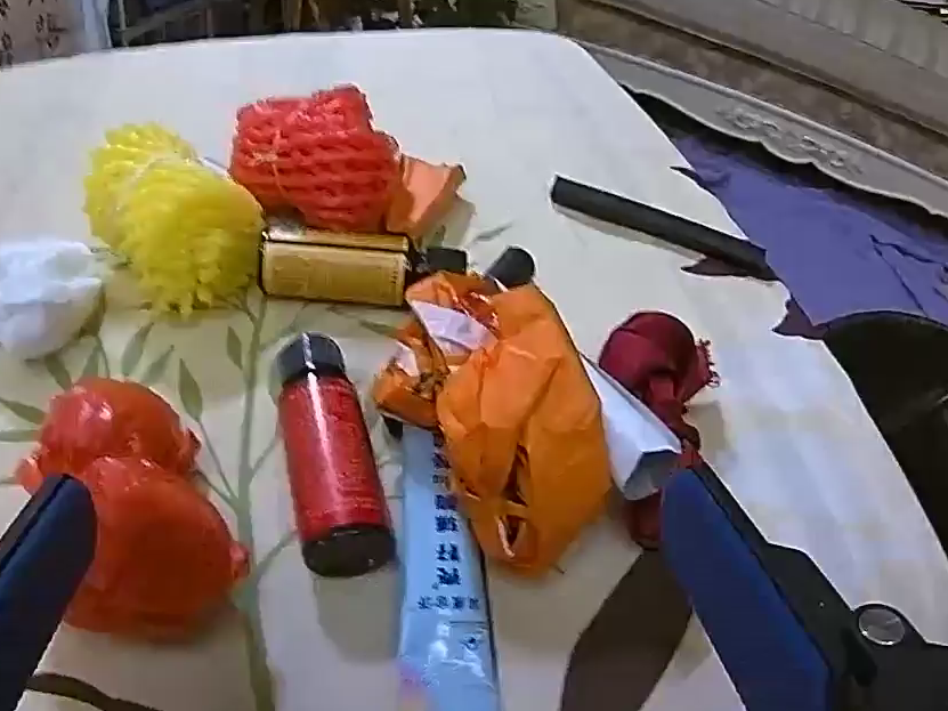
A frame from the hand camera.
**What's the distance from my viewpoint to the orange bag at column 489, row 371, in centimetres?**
16.5 cm from the camera.

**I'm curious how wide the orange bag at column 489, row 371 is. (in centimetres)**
It measures about 3.9 cm.

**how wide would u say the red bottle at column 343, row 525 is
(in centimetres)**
About 2.2 cm.

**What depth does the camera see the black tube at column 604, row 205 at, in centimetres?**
Depth: 28.4 cm.

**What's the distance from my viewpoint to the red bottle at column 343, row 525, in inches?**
Maybe 6.3 in.

